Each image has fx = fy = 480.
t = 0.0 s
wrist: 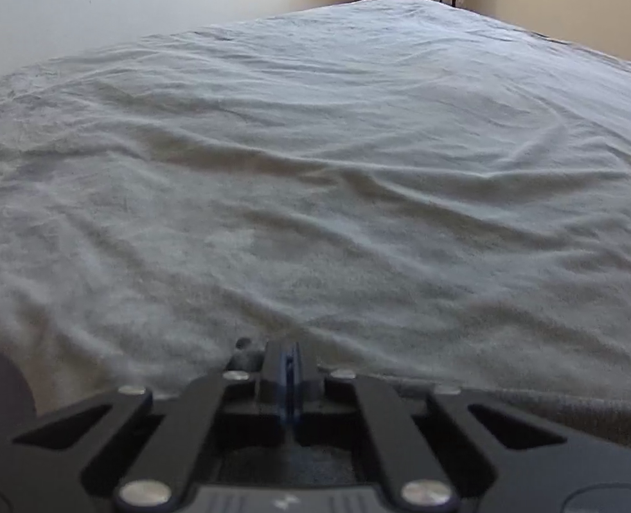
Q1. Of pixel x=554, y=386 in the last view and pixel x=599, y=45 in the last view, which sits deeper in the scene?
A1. pixel x=599, y=45 in the last view

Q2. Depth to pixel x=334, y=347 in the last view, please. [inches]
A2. 7.0 inches

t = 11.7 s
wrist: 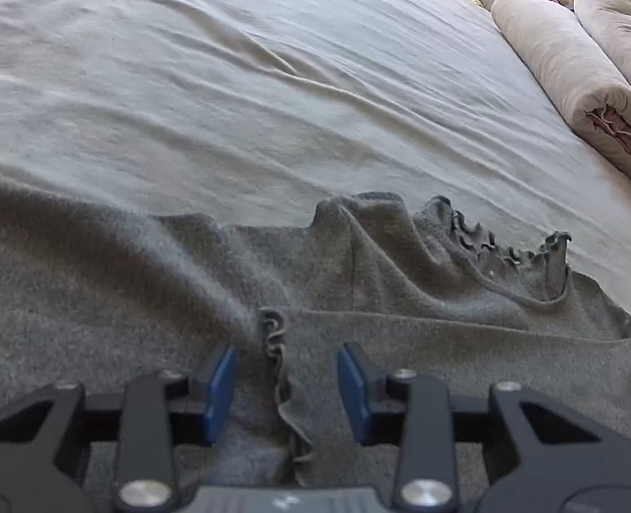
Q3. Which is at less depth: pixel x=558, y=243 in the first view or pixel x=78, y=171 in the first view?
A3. pixel x=558, y=243 in the first view

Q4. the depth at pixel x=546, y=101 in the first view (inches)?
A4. 20.4 inches

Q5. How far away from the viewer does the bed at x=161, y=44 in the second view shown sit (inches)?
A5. 11.7 inches

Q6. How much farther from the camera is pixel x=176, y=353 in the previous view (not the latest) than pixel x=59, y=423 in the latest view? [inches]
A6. 3.6 inches

